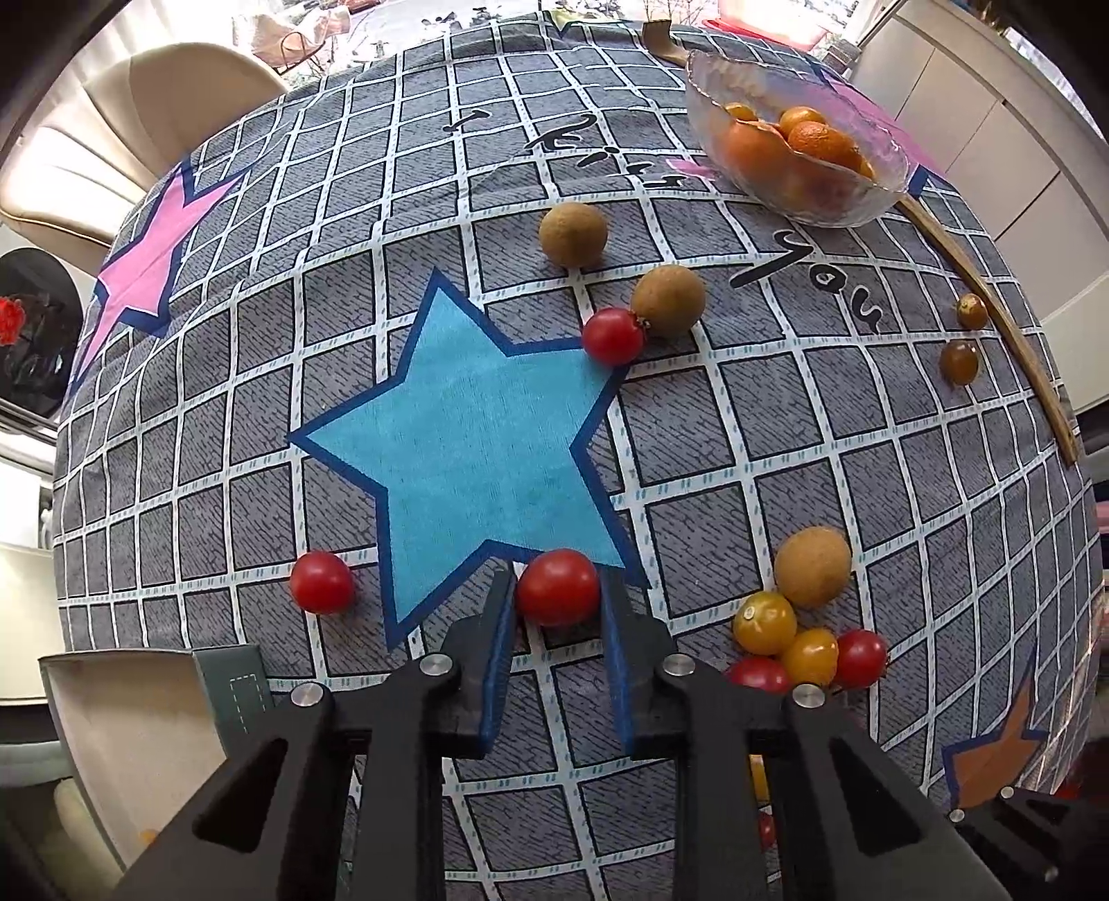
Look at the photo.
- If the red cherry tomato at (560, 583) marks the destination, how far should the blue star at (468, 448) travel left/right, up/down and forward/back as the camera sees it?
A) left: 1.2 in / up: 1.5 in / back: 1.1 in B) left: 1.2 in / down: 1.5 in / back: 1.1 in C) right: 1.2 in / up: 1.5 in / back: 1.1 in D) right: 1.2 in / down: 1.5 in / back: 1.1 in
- D)
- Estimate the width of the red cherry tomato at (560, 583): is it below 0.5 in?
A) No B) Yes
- A)
